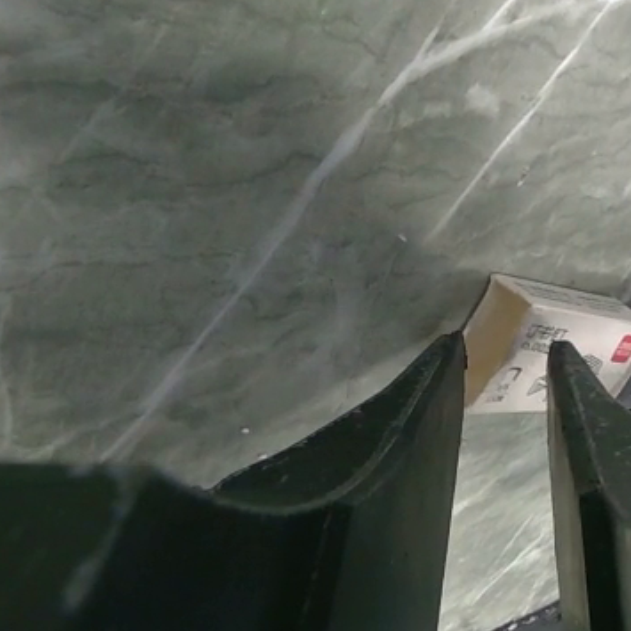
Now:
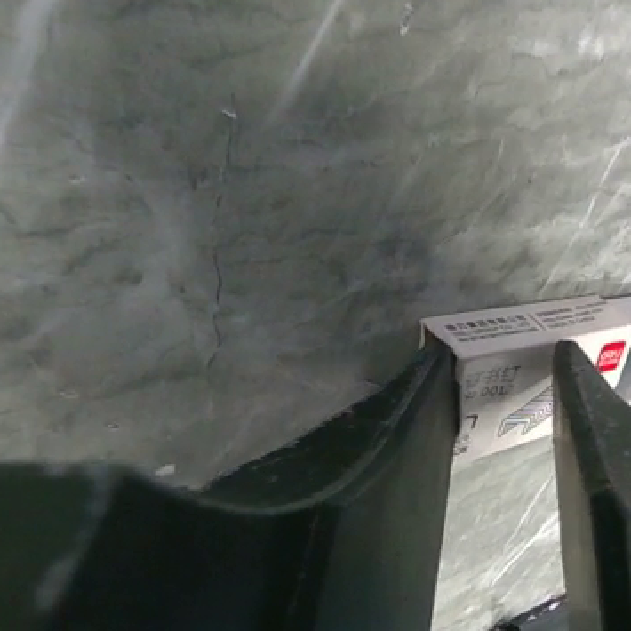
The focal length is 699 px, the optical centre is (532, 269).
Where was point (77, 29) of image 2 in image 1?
[334, 187]
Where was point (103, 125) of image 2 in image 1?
[328, 246]
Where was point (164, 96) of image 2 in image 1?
[368, 227]
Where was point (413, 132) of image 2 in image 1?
[508, 249]
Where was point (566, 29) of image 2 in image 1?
[619, 179]
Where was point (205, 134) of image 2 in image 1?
[384, 251]
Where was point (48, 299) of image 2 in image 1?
[257, 362]
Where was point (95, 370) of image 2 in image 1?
[266, 414]
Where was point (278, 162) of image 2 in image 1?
[421, 270]
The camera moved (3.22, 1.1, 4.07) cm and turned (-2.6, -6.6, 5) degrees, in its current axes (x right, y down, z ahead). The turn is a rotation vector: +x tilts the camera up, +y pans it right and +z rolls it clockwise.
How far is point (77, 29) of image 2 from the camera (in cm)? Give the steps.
In image 1: (334, 187)
Lens distortion: too large to triangulate
Estimated depth ~ 8.1 cm
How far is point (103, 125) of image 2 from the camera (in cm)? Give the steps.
In image 1: (328, 246)
Lens distortion: small
Corrected for the turn = (328, 246) rotated by (2.6, 6.6, -5) degrees = (410, 229)
Parallax in x = 410 - 103 = 307 px
Pixels from centre = 410 - 532 = -122 px
Depth = (focal length * move right - pixels from centre * move ahead) / parallax = (699 * 3.22 - (-122) * 4.07) / 307 = (2250.78 - (-496.54)) / 307 = 2747.32 / 307 = 8.9 cm
